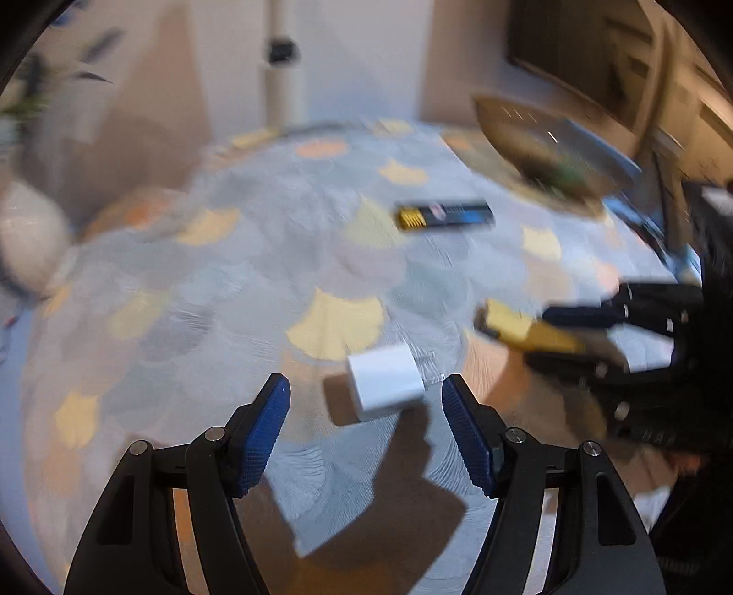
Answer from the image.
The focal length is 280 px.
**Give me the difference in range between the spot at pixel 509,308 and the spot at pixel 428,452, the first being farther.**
Around 3.9 cm deeper.

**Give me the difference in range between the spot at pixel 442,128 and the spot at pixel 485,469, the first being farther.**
Around 30.1 cm deeper.

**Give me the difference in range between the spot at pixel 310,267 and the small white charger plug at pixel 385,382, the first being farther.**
Around 6.7 cm deeper.

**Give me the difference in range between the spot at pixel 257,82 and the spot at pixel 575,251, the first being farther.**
Around 4.6 cm deeper.

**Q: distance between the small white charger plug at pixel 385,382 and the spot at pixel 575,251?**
Roughly 23.3 cm.

